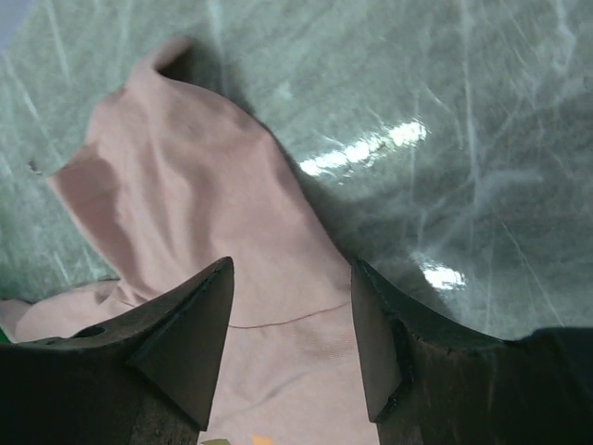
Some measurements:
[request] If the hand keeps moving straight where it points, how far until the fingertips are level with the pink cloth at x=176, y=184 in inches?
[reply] 2.5
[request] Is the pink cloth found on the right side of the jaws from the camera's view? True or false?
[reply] false
